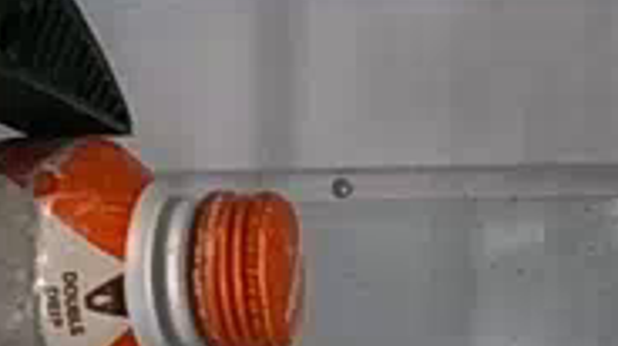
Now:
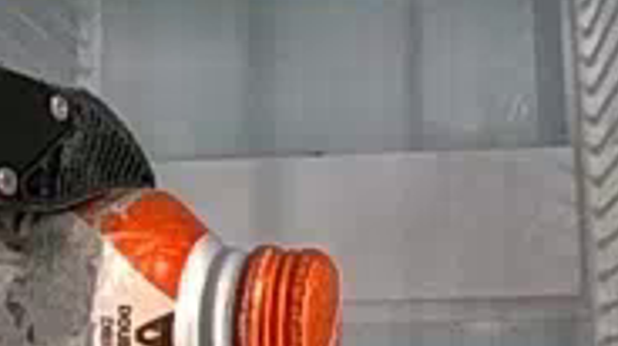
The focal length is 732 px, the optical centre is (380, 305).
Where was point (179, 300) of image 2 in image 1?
moved
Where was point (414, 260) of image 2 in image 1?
[461, 115]
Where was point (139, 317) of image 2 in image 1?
moved
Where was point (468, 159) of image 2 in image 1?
out of view
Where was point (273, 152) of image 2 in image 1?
out of view
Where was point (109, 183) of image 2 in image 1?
moved
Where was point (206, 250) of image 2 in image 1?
moved
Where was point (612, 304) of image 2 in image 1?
out of view
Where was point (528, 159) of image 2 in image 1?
out of view
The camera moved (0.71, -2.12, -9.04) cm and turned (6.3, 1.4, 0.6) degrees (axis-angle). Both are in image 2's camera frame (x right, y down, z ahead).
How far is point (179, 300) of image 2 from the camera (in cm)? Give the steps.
Match in image 1: it moved, so can't triangulate
Estimated depth ≈ 13.9 cm
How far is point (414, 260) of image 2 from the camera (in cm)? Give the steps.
Match in image 1: (461, 115)
Lens distortion: small
Corrected for the turn = (461, 115) rotated by (-6.3, -1.4, -0.6) degrees = (440, 198)
Shift in y = 198 - 260 = -62 px
Pixels from centre = 198 - 305 = -107 px
Depth = (focal length × move down - pixels from centre × move ahead) / shift = (732 × (-2.12) - (-107) × (-9.04)) / (-62) = (-1551.84 - 967.28) / (-62) = -2519.12 / (-62) = 40.6 cm
